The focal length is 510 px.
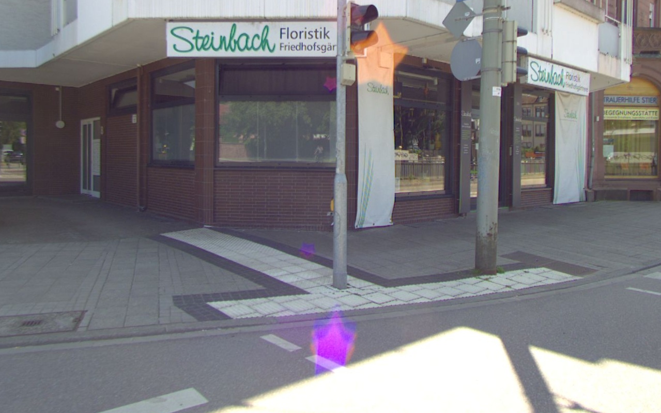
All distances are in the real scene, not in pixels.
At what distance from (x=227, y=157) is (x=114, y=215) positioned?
3078mm

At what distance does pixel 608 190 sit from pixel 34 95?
1780 centimetres

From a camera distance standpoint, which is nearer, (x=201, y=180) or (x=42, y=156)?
(x=201, y=180)

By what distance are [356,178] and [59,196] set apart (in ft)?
31.4

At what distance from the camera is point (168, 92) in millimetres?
16664

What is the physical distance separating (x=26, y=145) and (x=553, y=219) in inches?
553

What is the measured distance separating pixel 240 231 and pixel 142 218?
254cm

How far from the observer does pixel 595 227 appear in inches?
419

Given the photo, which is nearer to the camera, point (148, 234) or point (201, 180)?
point (148, 234)

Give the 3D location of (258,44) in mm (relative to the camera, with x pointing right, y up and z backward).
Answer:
(-1075, 2309, -7418)

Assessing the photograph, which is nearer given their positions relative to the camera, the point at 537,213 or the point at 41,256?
the point at 41,256

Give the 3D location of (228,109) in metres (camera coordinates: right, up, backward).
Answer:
(-1.93, 1.75, -9.46)

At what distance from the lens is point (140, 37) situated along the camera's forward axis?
885cm

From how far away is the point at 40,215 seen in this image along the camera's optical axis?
35.3 feet

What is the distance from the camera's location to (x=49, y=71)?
12.4 metres

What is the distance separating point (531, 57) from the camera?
32.6ft

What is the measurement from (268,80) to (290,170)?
1999mm

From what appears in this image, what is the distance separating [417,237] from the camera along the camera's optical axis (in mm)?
8910

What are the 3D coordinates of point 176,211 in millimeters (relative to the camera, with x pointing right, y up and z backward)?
(-3178, -99, -10528)

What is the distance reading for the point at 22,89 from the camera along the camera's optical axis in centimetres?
1423

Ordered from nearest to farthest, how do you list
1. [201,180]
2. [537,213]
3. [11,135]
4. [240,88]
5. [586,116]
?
[201,180], [240,88], [537,213], [586,116], [11,135]

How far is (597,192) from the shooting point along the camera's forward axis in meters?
16.1

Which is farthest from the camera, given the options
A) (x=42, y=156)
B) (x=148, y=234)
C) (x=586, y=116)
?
(x=586, y=116)
